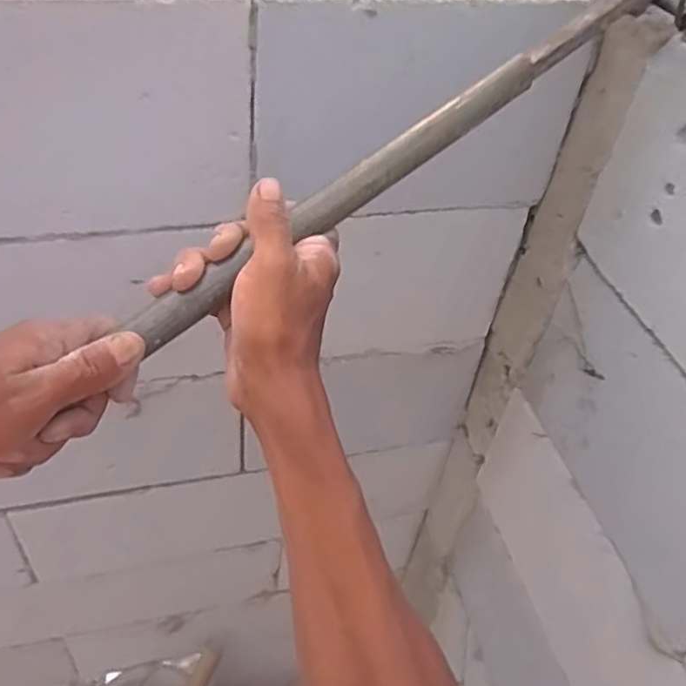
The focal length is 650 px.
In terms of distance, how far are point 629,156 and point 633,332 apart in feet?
0.49

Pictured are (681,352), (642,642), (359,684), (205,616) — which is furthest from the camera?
(205,616)

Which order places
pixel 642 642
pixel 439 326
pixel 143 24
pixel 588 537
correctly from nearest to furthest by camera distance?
pixel 143 24, pixel 642 642, pixel 588 537, pixel 439 326

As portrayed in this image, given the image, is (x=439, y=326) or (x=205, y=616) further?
(x=205, y=616)

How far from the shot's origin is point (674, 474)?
1.782ft

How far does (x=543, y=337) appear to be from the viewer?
2.293 feet

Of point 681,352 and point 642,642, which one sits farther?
point 642,642

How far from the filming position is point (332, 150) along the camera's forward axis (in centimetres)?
55.7

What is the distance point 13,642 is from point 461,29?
1.08 meters

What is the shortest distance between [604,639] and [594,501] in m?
0.13

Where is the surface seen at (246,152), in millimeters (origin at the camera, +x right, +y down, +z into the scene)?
(-82, -163, 540)

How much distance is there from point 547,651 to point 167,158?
0.67m

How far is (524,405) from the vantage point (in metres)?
0.75

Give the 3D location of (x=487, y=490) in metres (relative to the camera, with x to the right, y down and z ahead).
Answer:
(0.188, 0.190, 0.869)

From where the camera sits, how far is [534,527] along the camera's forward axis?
76.4cm

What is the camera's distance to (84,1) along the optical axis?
0.42m

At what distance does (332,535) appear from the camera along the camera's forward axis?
1.155 ft

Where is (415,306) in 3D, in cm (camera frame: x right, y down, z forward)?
(8.0, -4.2, 72.0)

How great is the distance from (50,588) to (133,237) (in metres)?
0.63

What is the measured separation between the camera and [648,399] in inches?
21.80

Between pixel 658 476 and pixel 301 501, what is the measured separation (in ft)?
1.15

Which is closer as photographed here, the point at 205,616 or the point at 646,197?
the point at 646,197

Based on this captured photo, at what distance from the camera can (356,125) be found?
1.798 feet
